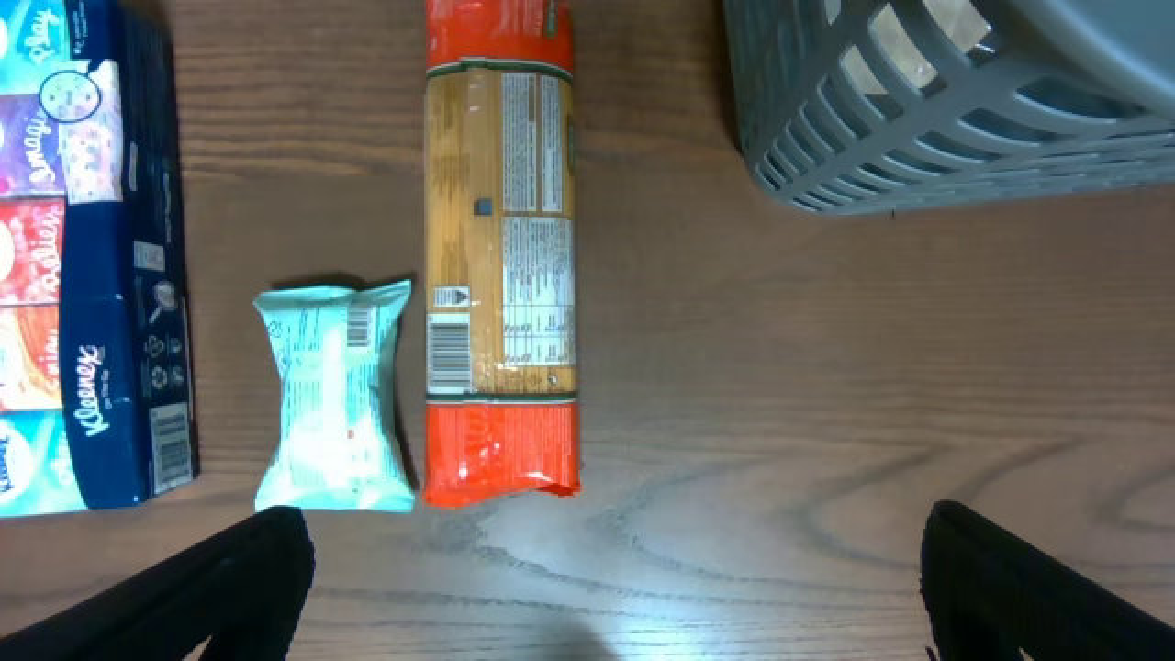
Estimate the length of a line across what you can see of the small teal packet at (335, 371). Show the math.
Real size ≈ 12.4 cm
Endpoints: (335, 285), (335, 509)
Size in the image = 509 − 285 = 224 px
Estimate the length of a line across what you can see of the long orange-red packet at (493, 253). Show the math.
Real size ≈ 8.2 cm
Endpoints: (426, 253), (575, 253)
Size in the image = 575 − 426 = 149 px
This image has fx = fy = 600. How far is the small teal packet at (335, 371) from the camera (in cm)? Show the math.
Distance = focal length × real size / size in the image = 600 × 12.4 / 224 = 33.2 cm
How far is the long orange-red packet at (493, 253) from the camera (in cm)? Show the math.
Distance = focal length × real size / size in the image = 600 × 8.2 / 149 = 33.0 cm
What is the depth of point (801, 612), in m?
0.36
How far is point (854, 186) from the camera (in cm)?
24.3
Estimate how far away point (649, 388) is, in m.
0.35
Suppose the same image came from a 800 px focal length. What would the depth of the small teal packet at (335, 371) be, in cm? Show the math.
Distance = focal length × real size / size in the image = 800 × 12.4 / 224 = 44.3 cm
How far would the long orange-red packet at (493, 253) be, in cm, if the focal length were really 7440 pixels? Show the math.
Distance = focal length × real size / size in the image = 7440 × 8.2 / 149 = 409.4 cm
